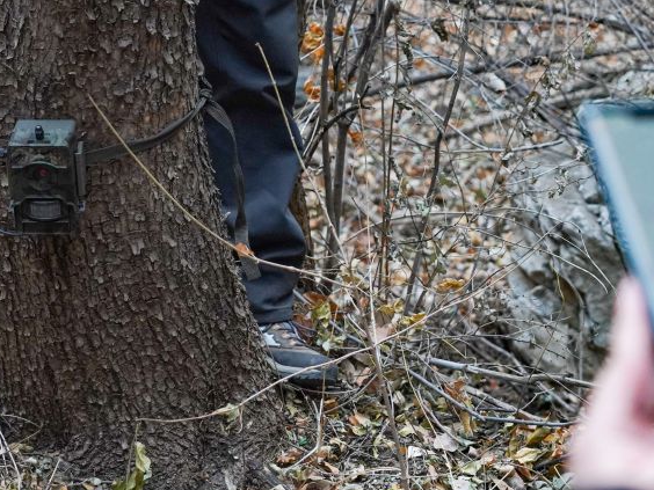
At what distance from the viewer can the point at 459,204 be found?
411cm

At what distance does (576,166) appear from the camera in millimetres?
3370

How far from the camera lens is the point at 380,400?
9.74ft

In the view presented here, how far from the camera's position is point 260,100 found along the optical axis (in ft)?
9.31

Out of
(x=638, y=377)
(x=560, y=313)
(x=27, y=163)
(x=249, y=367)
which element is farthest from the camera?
(x=560, y=313)

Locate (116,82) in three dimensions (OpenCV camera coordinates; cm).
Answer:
(-42, -33, 221)

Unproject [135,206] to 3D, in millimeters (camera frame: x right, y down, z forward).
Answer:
(-400, -81, 2321)

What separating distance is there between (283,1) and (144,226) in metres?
0.77

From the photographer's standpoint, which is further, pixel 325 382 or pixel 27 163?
pixel 325 382

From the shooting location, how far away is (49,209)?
7.37ft

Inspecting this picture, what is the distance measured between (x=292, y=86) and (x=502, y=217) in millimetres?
670

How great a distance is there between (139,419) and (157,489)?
7.0 inches

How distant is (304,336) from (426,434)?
1.49 ft

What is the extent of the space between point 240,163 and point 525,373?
1.06m

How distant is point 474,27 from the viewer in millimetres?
3843

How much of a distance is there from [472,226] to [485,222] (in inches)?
19.5

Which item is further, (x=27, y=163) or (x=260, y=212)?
(x=260, y=212)

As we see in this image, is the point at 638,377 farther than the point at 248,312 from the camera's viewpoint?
No

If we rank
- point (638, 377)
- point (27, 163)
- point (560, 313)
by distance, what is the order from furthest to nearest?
1. point (560, 313)
2. point (27, 163)
3. point (638, 377)

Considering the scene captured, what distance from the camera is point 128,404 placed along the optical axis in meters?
2.50

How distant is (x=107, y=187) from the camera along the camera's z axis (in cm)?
229

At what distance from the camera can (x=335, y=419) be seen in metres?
2.90

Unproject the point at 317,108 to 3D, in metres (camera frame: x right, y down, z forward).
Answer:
(-0.03, -0.43, 3.43)
